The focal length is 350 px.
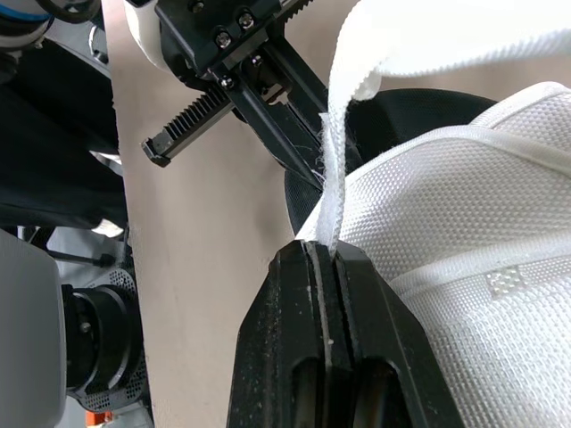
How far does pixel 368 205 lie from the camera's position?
110 millimetres

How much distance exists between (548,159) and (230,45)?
4.04 inches

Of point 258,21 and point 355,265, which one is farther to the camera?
point 258,21

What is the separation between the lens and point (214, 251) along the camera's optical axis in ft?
0.654

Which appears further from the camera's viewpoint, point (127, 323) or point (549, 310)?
point (127, 323)

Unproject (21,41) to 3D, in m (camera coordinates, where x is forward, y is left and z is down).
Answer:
(0.225, 0.172, -0.114)

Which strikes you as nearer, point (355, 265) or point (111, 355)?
point (355, 265)

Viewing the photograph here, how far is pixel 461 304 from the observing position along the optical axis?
0.087 m

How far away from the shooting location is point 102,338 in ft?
0.883

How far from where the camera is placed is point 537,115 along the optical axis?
10.1 cm

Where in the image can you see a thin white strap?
(334, 160)

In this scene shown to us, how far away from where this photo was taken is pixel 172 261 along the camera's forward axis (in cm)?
21.3

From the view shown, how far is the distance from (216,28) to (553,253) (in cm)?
11.8

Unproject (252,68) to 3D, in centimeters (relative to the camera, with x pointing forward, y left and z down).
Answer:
(12.9, 1.3, -5.5)

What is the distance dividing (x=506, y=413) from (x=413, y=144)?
0.245ft

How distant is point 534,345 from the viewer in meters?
0.074

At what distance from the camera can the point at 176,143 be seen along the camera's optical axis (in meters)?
0.158

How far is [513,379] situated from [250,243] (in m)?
0.136
